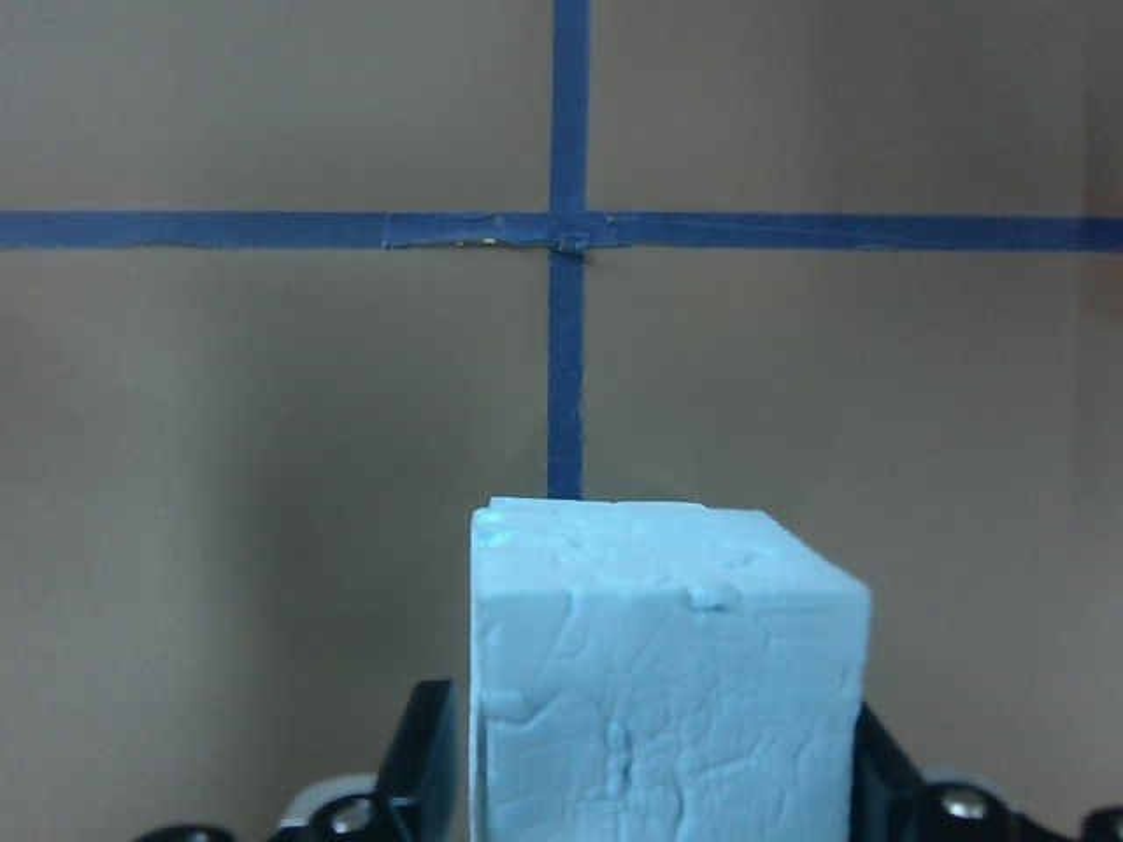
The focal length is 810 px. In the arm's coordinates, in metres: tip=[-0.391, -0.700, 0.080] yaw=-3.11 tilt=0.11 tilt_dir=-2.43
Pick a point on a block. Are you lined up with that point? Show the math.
Block: pixel (669, 649)
Where the gripper would land: (629, 716)
Offset right in the image ~ 0.004 m
Offset up in the image ~ 0.021 m
Image right, in the arm's axes = (cos(yaw), sin(yaw)) = (cos(-3.11), sin(-3.11)) = (-1.000, -0.032)
Image up, in the arm's axes = (-sin(yaw), cos(yaw)) = (0.032, -1.000)
Move = offset right * image right + offset up * image up = 0.004 * (-1.000, -0.032) + 0.021 * (0.032, -1.000) = (-0.003, -0.021) m
Target = tip + move = (-0.391, -0.700) + (-0.003, -0.021) = (-0.394, -0.721) m
Length of the move = sqrt((-0.003)**2 + (-0.021)**2) = 0.021 m
Lined up (within 0.02 m)? 0.021 >= 0.02, so no
